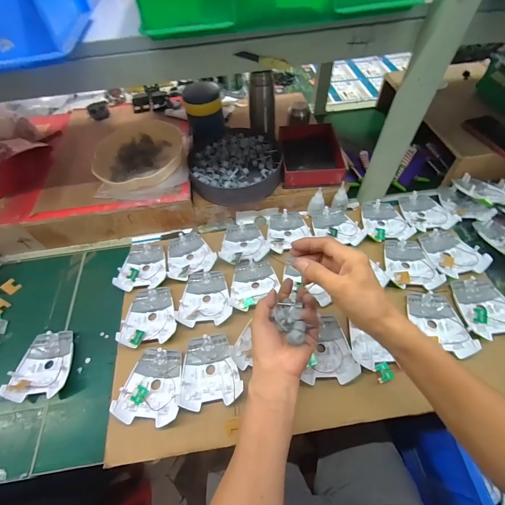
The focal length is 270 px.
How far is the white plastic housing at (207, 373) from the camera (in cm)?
44.3
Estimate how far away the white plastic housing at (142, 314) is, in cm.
49.9
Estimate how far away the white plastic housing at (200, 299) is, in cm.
51.5
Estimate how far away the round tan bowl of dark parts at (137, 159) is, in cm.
62.4
